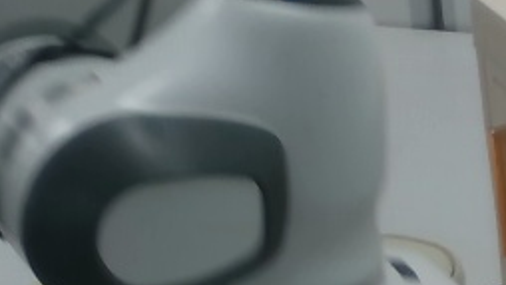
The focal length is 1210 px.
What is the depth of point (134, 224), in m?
0.472
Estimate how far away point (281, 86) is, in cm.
49.3
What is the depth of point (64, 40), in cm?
56.6
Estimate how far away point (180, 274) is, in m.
0.487
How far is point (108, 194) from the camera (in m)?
0.465
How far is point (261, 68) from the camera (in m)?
0.490
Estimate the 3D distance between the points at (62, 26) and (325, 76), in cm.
15.4
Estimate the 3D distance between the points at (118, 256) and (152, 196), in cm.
2.8
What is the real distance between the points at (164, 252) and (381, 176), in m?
0.113
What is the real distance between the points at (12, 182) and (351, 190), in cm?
14.4
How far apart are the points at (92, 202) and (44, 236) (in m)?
0.026
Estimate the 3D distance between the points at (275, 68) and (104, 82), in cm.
7.1
